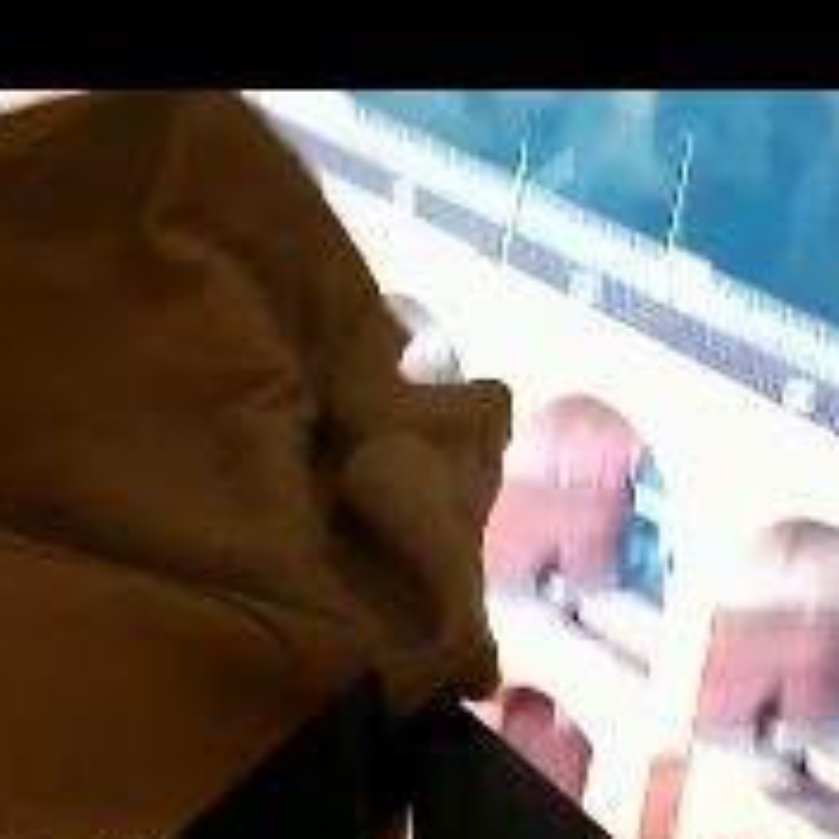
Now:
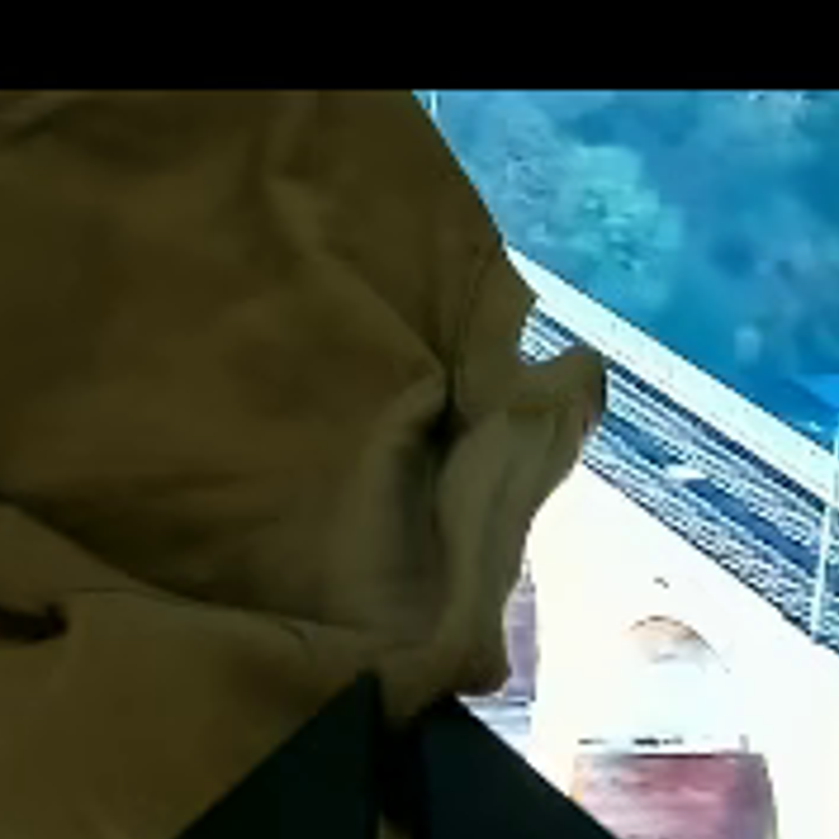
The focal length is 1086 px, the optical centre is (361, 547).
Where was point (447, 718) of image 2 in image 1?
on the gripper
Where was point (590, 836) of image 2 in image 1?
on the gripper
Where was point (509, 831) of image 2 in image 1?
on the gripper
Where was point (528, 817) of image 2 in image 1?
on the gripper
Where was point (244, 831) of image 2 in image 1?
on the gripper
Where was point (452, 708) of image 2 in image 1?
on the gripper
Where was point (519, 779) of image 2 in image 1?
on the gripper
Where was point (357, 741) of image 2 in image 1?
on the gripper
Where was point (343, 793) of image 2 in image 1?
on the gripper
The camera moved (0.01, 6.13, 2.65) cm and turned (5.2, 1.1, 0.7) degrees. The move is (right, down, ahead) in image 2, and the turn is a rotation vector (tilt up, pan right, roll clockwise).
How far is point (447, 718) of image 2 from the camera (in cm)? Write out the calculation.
Same point in image 1: it moves with the camera, so can't triangulate
Depth ≈ 14.1 cm
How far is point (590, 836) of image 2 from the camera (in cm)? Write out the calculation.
Same point in image 1: it moves with the camera, so can't triangulate
Depth ≈ 10.8 cm
